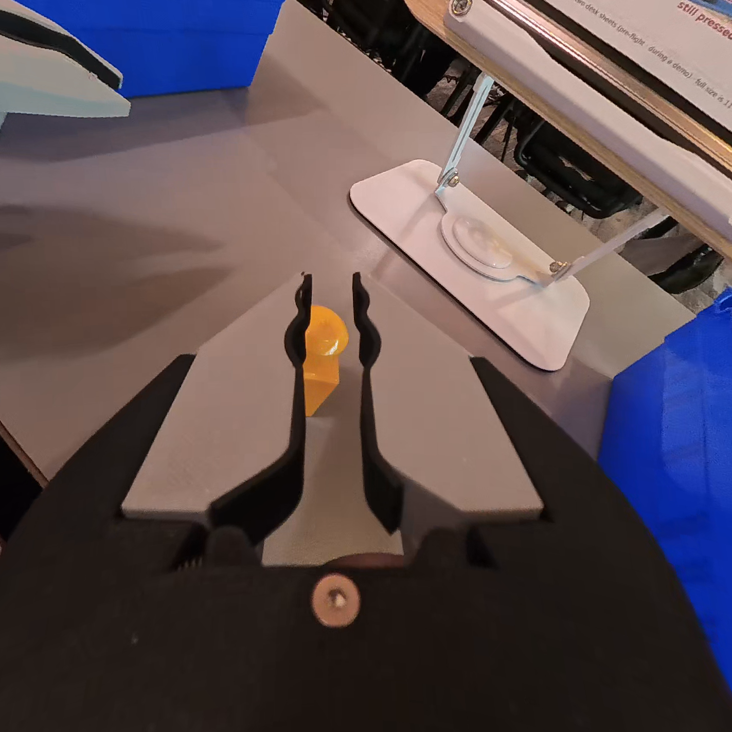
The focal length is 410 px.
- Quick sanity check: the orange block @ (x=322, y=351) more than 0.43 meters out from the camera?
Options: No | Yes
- No
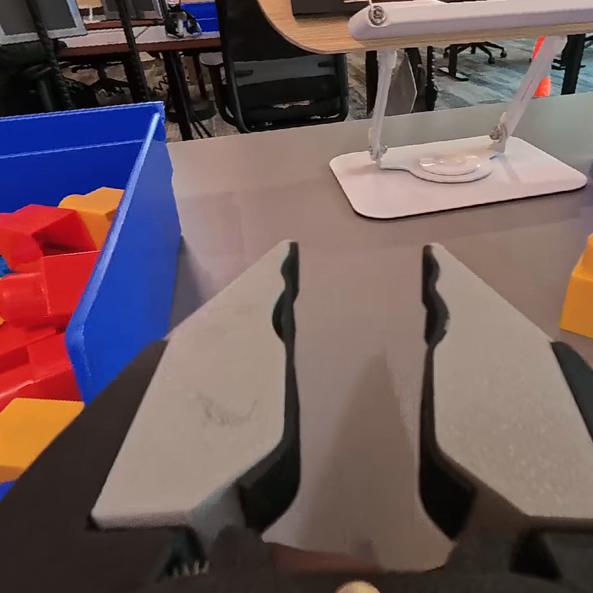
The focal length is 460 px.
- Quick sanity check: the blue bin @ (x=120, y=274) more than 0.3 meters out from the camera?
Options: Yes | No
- No
